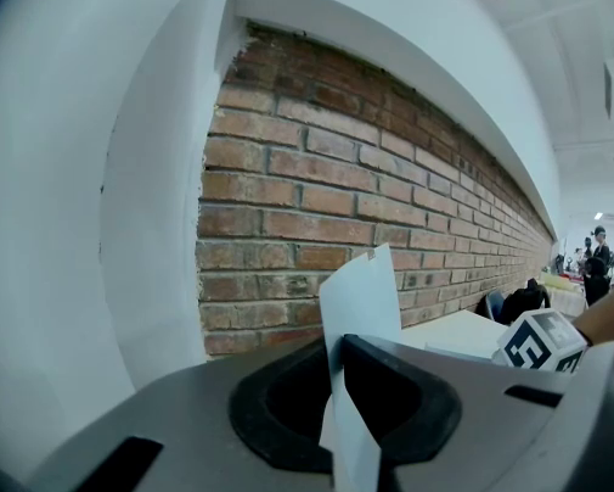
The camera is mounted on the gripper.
Of the brick wall at (x=343, y=182) and the point at (x=204, y=119), the one sitting further away is the brick wall at (x=343, y=182).
Measured from the camera, the point at (x=196, y=227) is 29.9 cm away.
The image puts the point at (x=313, y=193) at a depth of 34.8 cm.
The camera's distance to the point at (x=390, y=137) is greater than its distance to the point at (x=251, y=94) by 9.4 cm.
